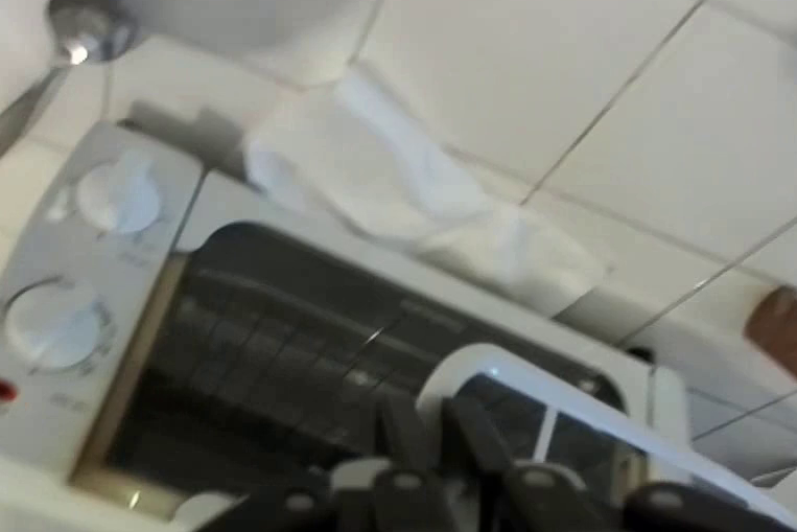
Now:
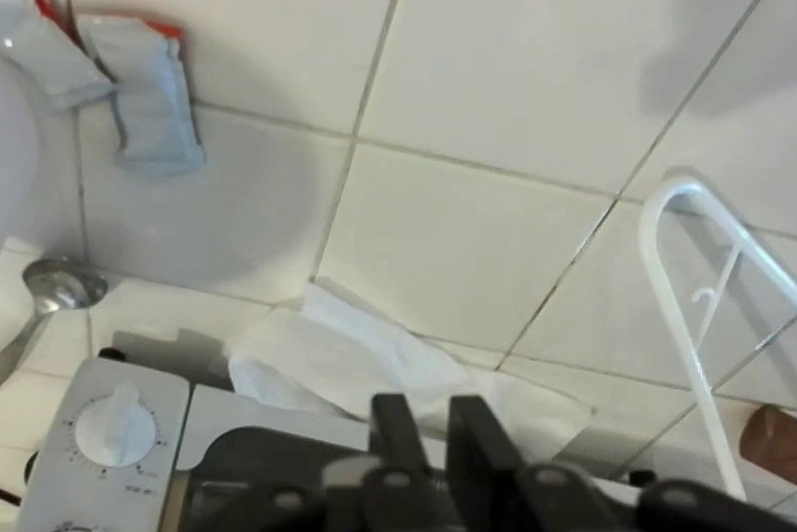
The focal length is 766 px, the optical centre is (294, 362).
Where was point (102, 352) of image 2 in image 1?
[117, 122]
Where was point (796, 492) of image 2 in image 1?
[790, 393]
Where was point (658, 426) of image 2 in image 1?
[671, 298]
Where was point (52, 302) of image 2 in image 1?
[73, 47]
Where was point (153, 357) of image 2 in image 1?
[169, 133]
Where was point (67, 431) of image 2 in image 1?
[68, 188]
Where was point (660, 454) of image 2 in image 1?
[666, 329]
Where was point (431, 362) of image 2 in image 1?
[457, 185]
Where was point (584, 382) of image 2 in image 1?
[608, 232]
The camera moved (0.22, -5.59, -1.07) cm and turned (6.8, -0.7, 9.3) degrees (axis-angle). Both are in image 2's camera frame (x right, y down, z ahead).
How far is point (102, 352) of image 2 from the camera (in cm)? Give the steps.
Same point in image 1: (117, 122)
Lens distortion: small
With the camera's turn undone = (117, 122) rotated by (-6.8, 0.7, -9.3) degrees = (103, 249)
Parallax in y = 249 - 352 = -103 px
Pixels from centre = 249 - 362 = -113 px
Depth = (focal length * move down - pixels from centre * move ahead) / parallax = (766 * (-5.59) - (-113) * (-1.07)) / (-103) = (-4281.94 - 120.91) / (-103) = -4402.85 / (-103) = 42.7 cm
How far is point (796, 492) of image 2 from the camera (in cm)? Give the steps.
Same point in image 1: (790, 393)
Lens distortion: small
With the camera's turn undone = (790, 393) rotated by (-6.8, 0.7, -9.3) degrees = (812, 402)
Parallax in y = 402 - 492 = -90 px
Pixels from centre = 402 - 362 = 40 px
Depth = (focal length * move down - pixels from centre * move ahead) / parallax = (766 * (-5.59) - 40 * (-1.07)) / (-90) = (-4281.94 - (-42.8)) / (-90) = -4239.14 / (-90) = 47.1 cm
